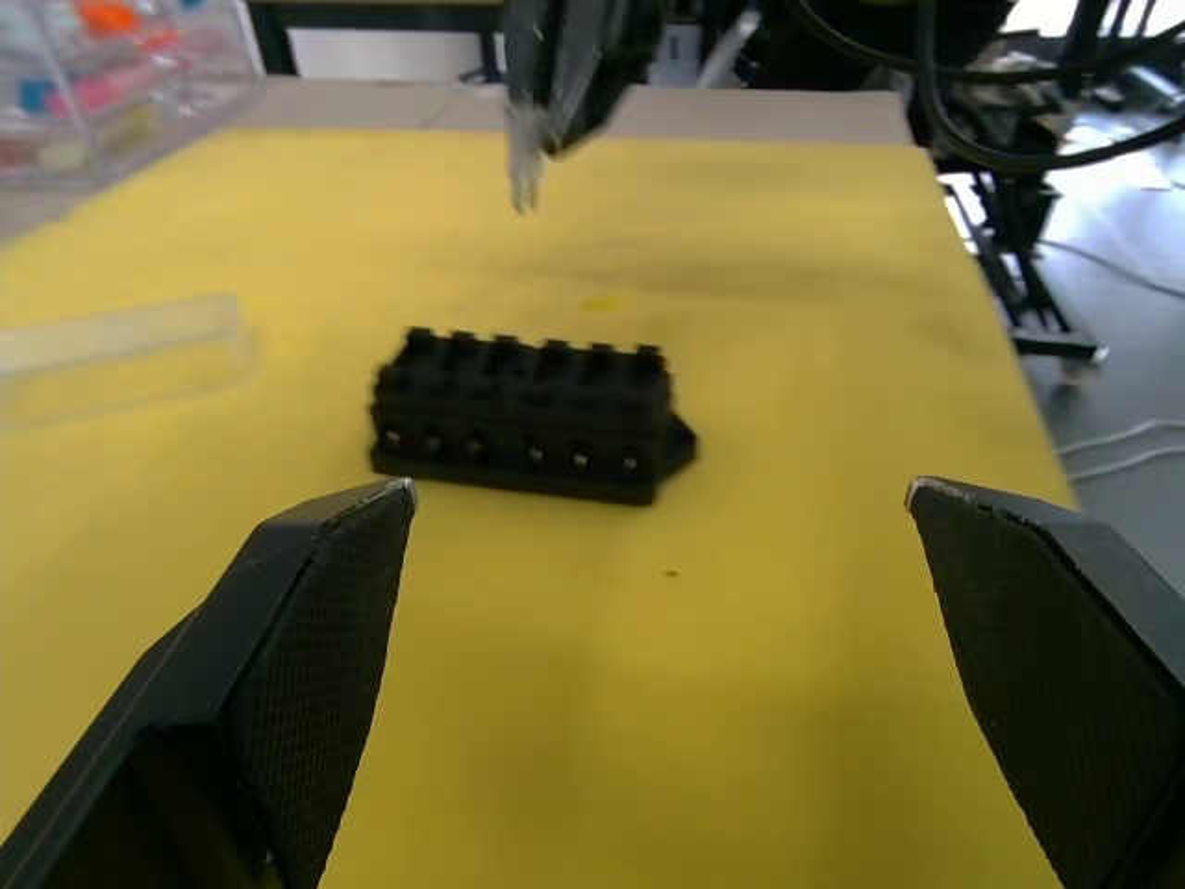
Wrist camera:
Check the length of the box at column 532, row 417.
close to 0.098 m

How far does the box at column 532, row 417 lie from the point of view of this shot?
Maybe 0.209 m.

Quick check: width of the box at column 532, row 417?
About 0.046 m across.

